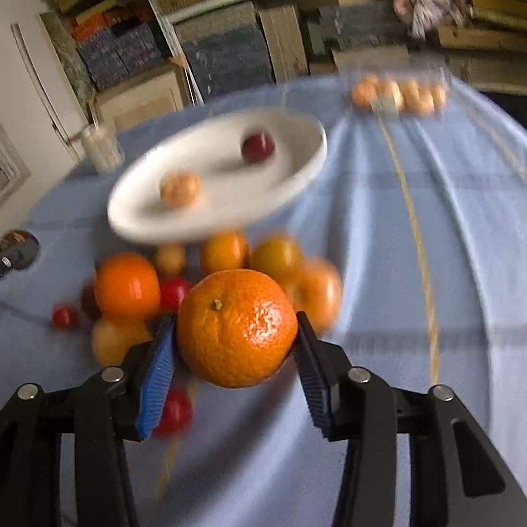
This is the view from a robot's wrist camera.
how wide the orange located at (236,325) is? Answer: ~1.7 in
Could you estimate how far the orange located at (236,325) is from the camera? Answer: ~3.7 in
